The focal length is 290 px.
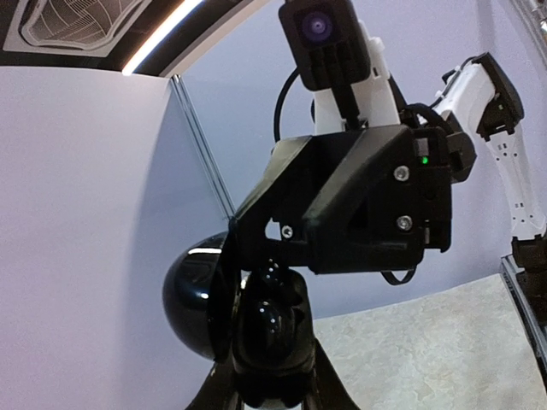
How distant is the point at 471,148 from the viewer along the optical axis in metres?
0.220

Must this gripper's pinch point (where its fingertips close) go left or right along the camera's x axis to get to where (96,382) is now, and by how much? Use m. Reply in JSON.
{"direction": "left", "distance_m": 0.355}

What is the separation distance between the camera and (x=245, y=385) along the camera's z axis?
2.45 inches

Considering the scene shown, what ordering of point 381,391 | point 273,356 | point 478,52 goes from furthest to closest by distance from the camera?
point 478,52
point 381,391
point 273,356

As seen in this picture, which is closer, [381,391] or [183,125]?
[381,391]

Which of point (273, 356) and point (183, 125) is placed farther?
point (183, 125)

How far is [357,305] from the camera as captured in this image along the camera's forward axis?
0.810 meters

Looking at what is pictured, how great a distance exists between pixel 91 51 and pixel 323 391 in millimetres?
2641

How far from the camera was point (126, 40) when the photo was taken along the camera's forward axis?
1.965m

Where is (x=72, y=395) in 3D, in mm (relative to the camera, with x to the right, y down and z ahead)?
(-385, 378, 383)

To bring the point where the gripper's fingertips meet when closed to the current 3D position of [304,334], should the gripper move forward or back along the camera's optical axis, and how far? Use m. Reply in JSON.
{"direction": "back", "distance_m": 0.025}

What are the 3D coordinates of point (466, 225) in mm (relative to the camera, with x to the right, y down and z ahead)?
(494, 64, 623)

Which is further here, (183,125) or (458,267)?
(183,125)

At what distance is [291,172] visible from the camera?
0.116m

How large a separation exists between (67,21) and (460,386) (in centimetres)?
246.6

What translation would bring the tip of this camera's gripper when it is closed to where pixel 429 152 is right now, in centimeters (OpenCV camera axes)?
(7.6, -7.6, 3.3)

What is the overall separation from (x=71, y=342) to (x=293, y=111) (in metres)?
0.790

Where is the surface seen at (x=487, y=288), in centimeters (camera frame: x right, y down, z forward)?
(49.8, 20.1, 52.1)

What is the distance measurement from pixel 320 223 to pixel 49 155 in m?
0.689

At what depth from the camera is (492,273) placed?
0.602 m

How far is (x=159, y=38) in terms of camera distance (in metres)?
1.951

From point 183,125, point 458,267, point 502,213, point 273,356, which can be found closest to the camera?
point 273,356

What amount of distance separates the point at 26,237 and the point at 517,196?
89.4 cm

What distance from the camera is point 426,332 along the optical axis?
1.655 ft

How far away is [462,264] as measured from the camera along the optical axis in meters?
0.640

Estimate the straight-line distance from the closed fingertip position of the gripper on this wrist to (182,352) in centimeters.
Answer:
66.6

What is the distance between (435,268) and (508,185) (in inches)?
14.91
